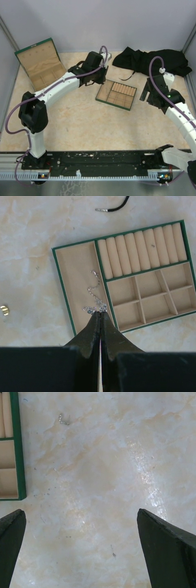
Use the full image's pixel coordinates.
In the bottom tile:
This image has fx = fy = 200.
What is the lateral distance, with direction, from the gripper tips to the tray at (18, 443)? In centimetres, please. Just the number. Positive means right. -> -9.3
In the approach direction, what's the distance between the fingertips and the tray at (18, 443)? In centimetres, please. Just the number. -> 15.0
